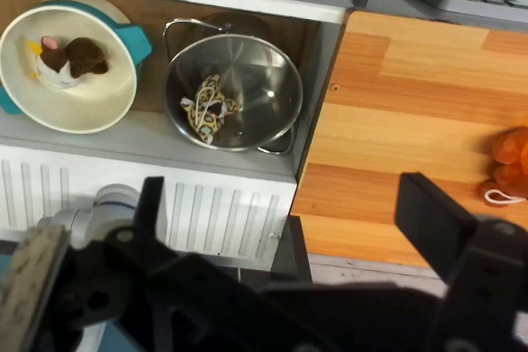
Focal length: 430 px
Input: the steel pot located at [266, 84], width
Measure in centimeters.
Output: 12.3 centimeters, roughly.
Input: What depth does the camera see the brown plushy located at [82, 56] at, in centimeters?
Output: I'd say 39.1 centimeters.
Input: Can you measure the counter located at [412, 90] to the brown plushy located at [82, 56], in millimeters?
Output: About 281 millimeters apart.
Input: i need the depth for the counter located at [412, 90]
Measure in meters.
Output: I'd estimate 0.326 meters.
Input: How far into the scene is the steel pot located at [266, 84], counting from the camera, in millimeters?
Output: 390 millimeters, roughly.
